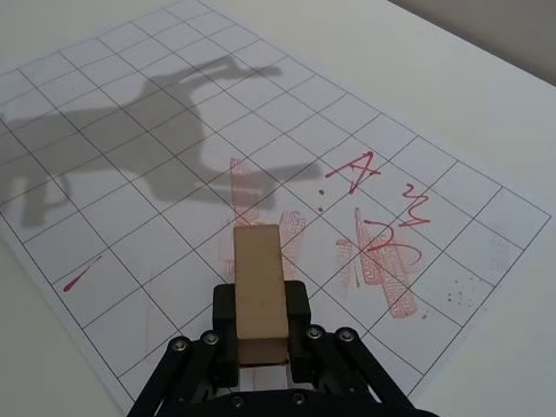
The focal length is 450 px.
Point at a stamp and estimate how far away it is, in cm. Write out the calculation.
Location: (259, 286)
Edge pixels: (255, 224), (264, 366)
Size in pixels = sqrt((264 - 255)^2 + (366 - 224)^2) = 142 px
Actual size ≈ 5.2 cm
Distance from the camera = focal length * actual size / size in pixels = 450 * 5.2 / 142 = 16.5 cm
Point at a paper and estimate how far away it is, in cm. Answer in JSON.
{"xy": [112, 138], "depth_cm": 24.9}
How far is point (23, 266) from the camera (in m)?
0.21
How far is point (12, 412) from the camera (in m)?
0.17
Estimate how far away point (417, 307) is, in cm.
18.8
